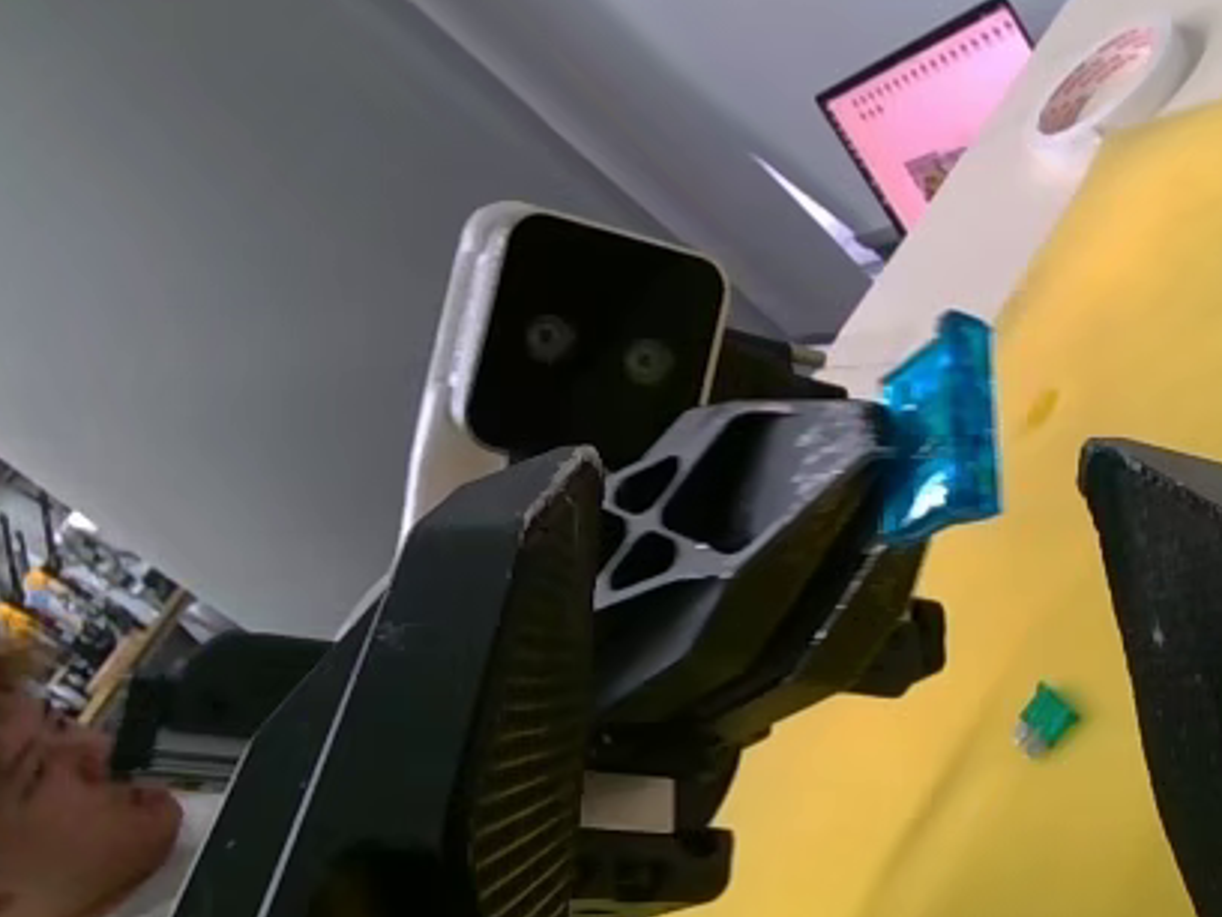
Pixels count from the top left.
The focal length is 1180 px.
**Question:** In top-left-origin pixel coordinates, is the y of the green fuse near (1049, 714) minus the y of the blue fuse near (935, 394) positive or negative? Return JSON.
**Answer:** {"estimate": "positive"}

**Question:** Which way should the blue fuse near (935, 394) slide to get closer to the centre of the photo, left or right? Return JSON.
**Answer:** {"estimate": "left"}

